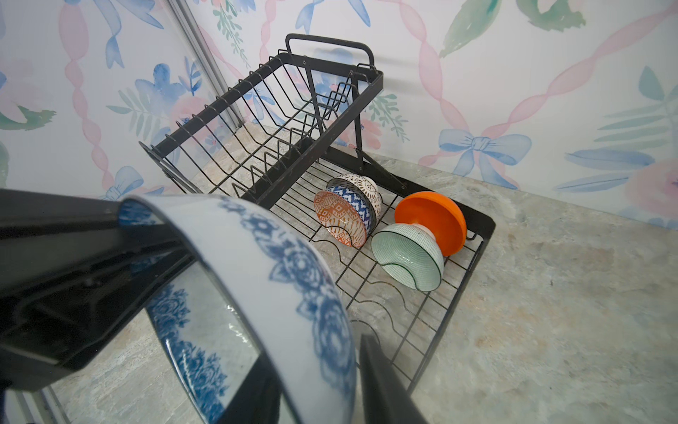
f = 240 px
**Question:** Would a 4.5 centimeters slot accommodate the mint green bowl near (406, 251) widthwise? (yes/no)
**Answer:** no

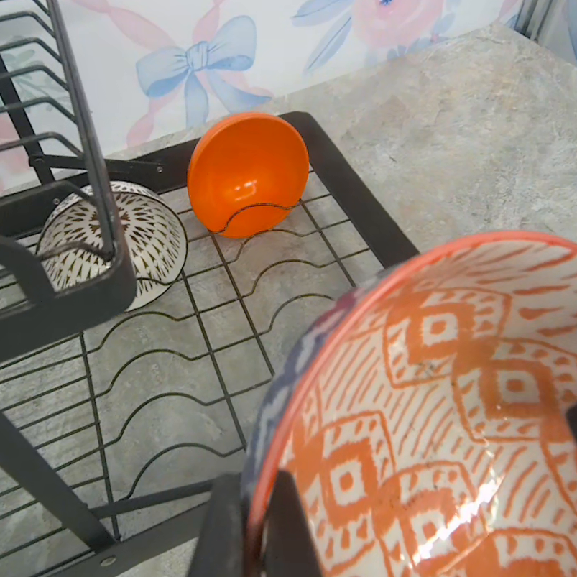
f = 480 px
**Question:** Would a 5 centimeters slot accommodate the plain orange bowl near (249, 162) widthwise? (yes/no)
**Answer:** no

